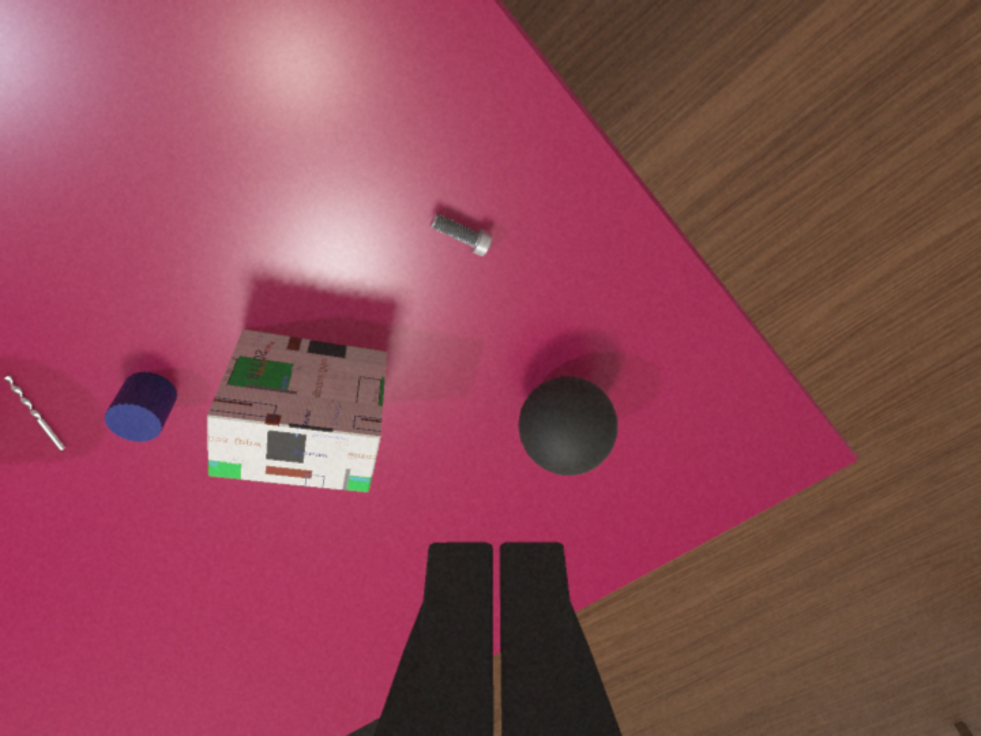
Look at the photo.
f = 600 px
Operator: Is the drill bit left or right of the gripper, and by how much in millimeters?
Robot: 257 mm to the left, more or less.
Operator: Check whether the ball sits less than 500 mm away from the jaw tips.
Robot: Yes.
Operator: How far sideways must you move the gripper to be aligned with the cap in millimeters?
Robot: 182 mm to the left, more or less.
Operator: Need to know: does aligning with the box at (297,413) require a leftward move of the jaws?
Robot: Yes.
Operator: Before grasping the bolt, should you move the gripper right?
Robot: No.
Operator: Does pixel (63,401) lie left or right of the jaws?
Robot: That's left.
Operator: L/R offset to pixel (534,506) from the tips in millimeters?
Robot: 31 mm to the right to line up with pixel (534,506).
